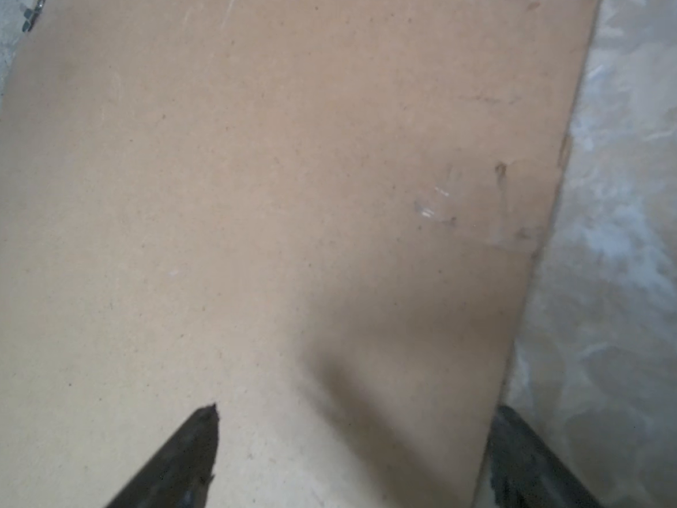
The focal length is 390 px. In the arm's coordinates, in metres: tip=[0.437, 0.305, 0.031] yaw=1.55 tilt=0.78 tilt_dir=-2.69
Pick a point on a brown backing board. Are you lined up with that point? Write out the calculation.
Brown backing board: at (285, 142)
Spot straight below the gripper: (378, 415)
Gap right in the picture: about -0.033 m
Gap up in the picture: about 0.083 m
Picture right, in the arm's axes = (cos(yaw), sin(yaw)) = (cos(1.55), sin(1.55)) = (0.021, 1.000)
Picture up, in the arm's axes = (-sin(yaw), cos(yaw)) = (-1.000, 0.021)
Move = gap right * picture right + gap up * picture up = -0.033 * (0.021, 1.000) + 0.083 * (-1.000, 0.021) = (-0.084, -0.031) m
New position = tip + move = (0.437, 0.305) + (-0.084, -0.031) = (0.353, 0.274) m
Length of the move = sqrt((-0.084)^2 + (-0.031)^2) = 0.090 m
Lined up (within 0.02 m)? 0.090 >= 0.02, so no
